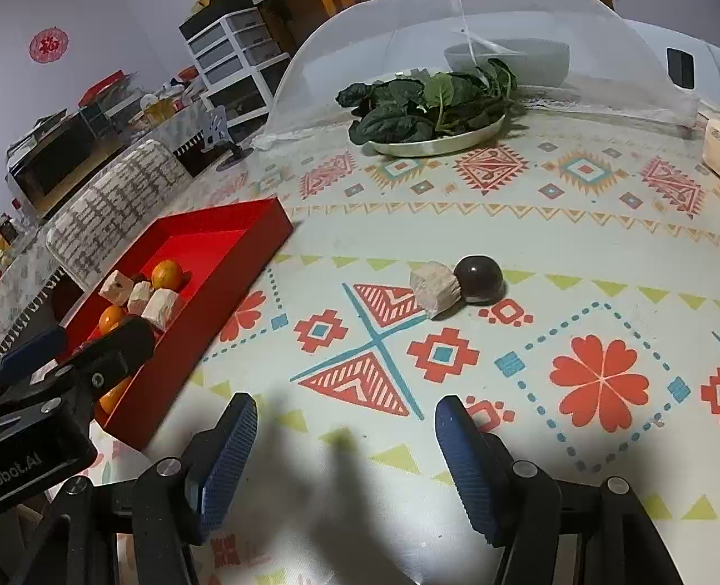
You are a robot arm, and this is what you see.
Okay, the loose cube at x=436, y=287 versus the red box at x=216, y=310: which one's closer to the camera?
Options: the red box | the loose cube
the loose cube
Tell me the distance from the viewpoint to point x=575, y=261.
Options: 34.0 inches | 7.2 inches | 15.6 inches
7.2 inches
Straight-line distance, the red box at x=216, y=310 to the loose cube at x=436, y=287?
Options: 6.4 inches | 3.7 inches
6.4 inches
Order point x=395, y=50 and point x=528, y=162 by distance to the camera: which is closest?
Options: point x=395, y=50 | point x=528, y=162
point x=528, y=162
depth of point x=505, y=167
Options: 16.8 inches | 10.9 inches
10.9 inches
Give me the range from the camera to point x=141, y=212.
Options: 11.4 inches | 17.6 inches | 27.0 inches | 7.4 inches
27.0 inches
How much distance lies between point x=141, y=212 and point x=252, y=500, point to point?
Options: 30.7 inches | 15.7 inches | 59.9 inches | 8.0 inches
30.7 inches
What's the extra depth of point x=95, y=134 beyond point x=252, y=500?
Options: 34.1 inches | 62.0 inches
34.1 inches
